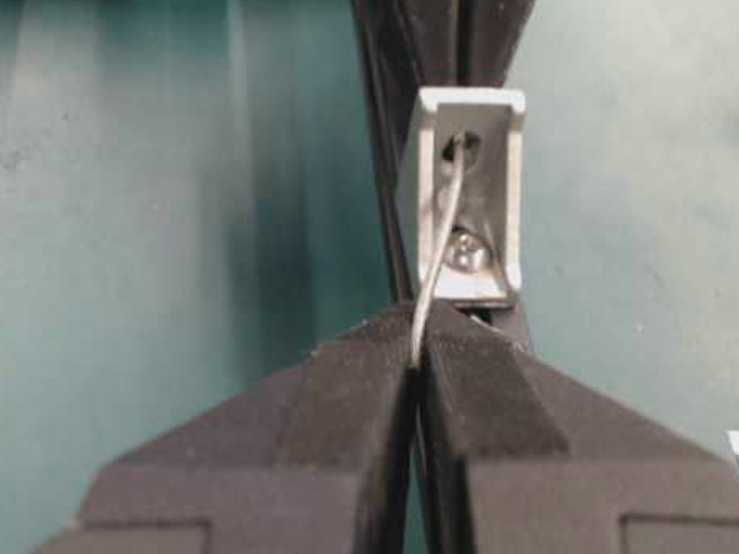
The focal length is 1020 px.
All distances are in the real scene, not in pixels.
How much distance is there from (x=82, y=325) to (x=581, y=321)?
0.361 ft

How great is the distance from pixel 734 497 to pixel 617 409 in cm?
2.2

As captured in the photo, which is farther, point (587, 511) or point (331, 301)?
point (331, 301)

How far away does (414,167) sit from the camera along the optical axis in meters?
0.185

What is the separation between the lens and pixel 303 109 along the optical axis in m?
0.265

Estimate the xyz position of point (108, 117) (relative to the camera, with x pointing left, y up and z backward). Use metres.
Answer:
(0.064, 0.039, -0.252)

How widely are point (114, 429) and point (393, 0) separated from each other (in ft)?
0.318

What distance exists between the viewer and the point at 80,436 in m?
0.195

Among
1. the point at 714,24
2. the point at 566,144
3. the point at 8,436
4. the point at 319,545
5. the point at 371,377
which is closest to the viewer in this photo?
the point at 319,545

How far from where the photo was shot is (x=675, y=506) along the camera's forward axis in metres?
0.089

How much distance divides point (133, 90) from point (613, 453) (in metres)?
0.194

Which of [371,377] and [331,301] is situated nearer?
[371,377]

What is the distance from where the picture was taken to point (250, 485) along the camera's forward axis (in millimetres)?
90

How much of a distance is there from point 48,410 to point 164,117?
0.088 m

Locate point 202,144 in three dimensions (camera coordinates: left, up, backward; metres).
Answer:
(0.041, 0.032, -0.251)

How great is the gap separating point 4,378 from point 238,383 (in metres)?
0.046

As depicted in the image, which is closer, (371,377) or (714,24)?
(371,377)

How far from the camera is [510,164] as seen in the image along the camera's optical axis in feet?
0.602

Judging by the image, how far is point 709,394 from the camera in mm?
225

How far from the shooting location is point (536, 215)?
25.4 cm

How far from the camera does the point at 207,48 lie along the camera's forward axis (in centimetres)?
27.5

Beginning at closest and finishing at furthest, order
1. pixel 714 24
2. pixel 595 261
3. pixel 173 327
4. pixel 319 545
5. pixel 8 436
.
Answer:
1. pixel 319 545
2. pixel 8 436
3. pixel 173 327
4. pixel 595 261
5. pixel 714 24

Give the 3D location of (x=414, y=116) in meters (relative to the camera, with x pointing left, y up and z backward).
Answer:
(-0.008, 0.029, -0.183)
